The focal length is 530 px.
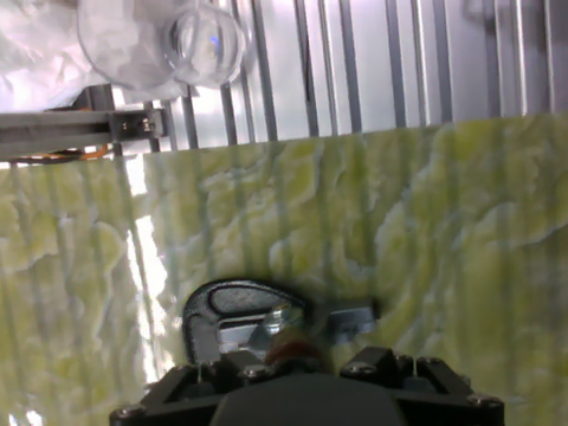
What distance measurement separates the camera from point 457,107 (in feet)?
1.505

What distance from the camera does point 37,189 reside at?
576mm

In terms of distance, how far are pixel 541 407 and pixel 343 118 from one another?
32.3 cm

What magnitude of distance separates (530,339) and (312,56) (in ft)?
1.062

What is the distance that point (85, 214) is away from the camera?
1.860ft

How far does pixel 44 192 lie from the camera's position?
0.574m

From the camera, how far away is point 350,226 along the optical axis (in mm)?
500

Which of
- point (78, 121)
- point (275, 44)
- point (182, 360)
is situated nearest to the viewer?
point (78, 121)

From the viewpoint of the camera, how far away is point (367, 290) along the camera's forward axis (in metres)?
0.506

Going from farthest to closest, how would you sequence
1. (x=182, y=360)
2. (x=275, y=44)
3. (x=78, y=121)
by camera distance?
(x=182, y=360) → (x=275, y=44) → (x=78, y=121)

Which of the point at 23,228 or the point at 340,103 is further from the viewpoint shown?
the point at 23,228

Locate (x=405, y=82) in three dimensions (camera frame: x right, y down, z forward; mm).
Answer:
(107, -116, 466)

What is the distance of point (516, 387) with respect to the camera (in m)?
0.487

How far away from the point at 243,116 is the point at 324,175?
0.096 meters

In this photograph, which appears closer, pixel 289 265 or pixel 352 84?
pixel 352 84

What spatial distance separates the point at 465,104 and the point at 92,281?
1.355 ft

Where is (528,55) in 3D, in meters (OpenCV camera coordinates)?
(0.205, -0.133, 0.438)

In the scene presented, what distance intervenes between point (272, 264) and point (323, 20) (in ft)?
0.763

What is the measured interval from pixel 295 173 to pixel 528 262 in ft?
0.739

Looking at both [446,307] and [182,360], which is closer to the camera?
[446,307]

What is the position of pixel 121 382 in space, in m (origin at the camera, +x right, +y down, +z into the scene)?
(-0.174, 0.183, 0.592)

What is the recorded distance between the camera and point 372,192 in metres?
0.489

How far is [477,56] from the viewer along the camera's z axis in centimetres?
44.8
